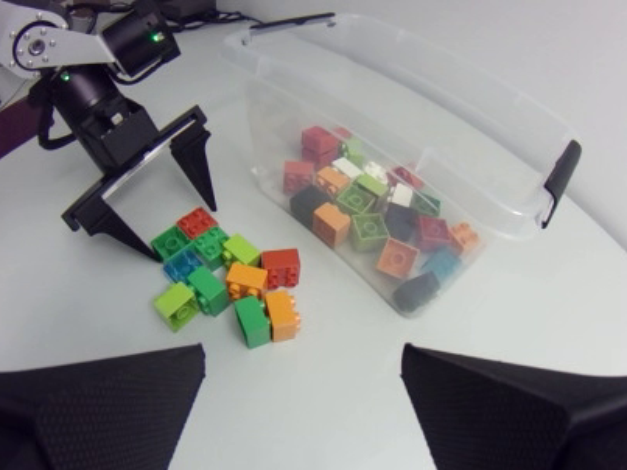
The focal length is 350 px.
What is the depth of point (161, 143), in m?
0.287
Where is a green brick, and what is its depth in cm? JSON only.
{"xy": [175, 302], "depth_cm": 27.2}
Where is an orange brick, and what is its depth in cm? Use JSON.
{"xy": [330, 223], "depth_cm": 32.1}
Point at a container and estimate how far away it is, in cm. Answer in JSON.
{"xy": [413, 157], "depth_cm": 18.1}
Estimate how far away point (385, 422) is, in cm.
25.9
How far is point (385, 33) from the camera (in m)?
0.318
